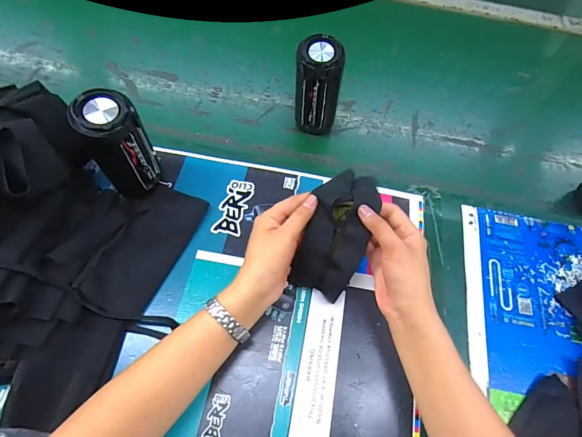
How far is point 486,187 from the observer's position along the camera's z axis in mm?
513

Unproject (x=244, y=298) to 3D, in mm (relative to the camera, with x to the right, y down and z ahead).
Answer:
(-46, 81, 355)

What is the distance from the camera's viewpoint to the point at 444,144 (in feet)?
1.812

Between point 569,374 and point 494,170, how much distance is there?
292mm

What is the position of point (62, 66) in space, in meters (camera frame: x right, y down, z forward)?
(-0.372, -0.249, 0.585)

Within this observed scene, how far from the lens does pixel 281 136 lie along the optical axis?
54.3cm

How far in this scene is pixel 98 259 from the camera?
40.7 centimetres

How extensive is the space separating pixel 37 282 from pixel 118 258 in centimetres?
7.9

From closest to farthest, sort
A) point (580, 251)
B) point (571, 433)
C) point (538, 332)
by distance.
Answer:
point (571, 433) < point (538, 332) < point (580, 251)

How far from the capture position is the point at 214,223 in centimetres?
46.7

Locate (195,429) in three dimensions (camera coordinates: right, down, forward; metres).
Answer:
(-0.097, 0.216, 0.360)

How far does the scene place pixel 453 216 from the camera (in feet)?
1.572

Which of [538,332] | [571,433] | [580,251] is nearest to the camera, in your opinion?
[571,433]

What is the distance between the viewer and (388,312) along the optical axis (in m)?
0.367

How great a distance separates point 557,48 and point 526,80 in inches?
5.79

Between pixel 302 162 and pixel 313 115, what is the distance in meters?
0.069

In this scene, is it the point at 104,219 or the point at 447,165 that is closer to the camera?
the point at 104,219

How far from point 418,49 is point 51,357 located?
0.722m

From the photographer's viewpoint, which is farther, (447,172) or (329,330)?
(447,172)

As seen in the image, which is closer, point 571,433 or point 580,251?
point 571,433

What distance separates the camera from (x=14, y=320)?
34.7cm

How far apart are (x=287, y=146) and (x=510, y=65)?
47.5 centimetres

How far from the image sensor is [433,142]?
55.6 centimetres
